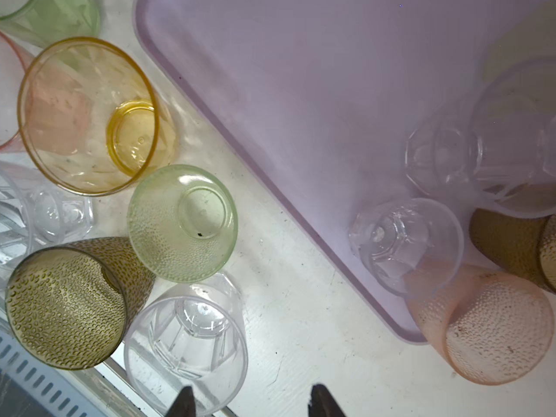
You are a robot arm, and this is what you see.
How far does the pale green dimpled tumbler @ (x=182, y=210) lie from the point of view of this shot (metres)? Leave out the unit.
0.19
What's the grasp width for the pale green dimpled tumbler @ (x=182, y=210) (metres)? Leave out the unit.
0.07
